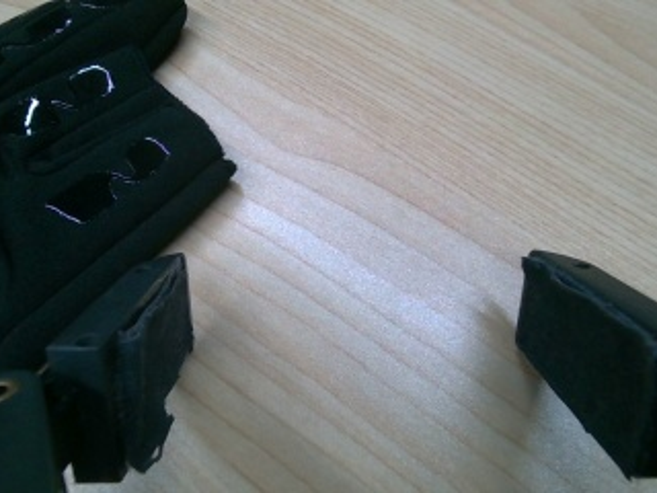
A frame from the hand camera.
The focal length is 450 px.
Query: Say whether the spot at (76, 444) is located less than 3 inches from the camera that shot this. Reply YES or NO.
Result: YES
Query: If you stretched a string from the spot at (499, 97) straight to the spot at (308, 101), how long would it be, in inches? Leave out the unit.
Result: 2.4
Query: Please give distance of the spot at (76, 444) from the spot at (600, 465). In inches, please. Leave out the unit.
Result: 4.3
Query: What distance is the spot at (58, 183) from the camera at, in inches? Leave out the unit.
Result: 4.4
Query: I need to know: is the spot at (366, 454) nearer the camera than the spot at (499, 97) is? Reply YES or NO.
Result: YES
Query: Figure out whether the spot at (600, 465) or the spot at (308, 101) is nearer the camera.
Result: spot at (600, 465)
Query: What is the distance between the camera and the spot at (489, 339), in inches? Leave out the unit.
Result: 4.5
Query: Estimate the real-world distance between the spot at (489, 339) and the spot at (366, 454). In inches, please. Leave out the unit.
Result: 1.6
